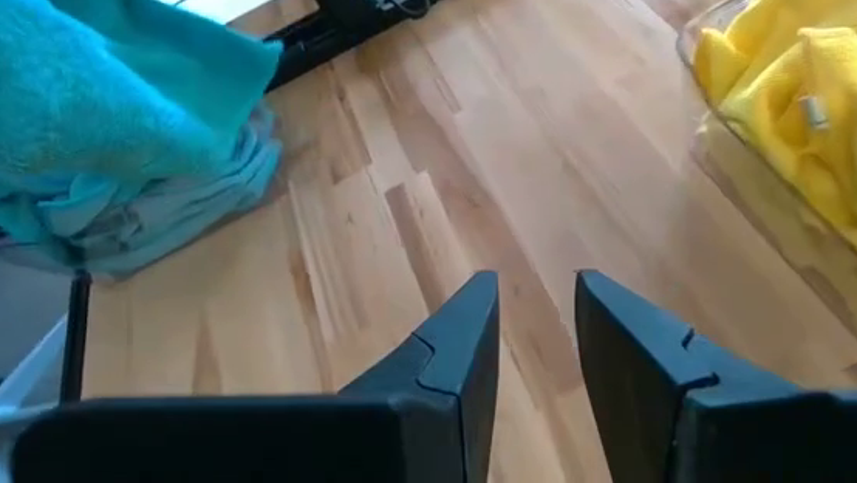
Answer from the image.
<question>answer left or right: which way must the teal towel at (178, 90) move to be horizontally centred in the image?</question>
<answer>right</answer>
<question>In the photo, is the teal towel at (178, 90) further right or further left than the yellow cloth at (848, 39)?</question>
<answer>left</answer>
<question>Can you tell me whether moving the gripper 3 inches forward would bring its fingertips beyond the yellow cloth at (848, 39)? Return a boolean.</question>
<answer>false</answer>
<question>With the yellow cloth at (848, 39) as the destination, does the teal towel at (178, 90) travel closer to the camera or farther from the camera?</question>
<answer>closer</answer>
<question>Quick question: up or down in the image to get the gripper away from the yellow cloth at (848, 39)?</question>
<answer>down</answer>
